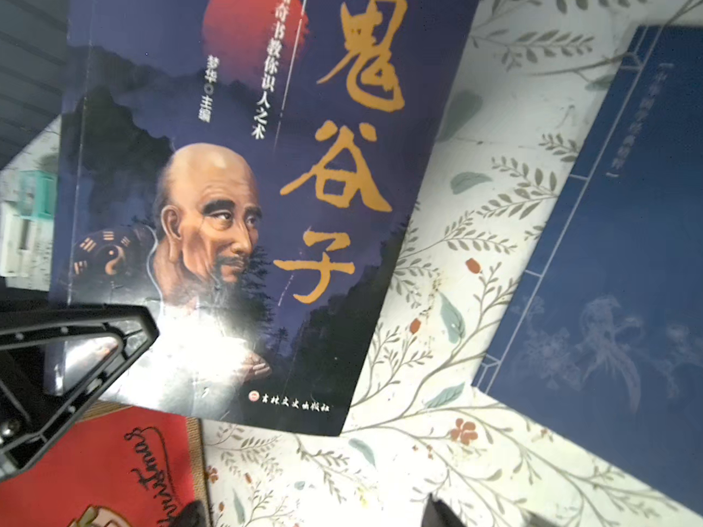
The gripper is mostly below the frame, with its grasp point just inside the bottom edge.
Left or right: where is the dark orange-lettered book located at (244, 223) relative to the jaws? left
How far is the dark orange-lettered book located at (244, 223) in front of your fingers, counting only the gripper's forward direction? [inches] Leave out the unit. 3.8
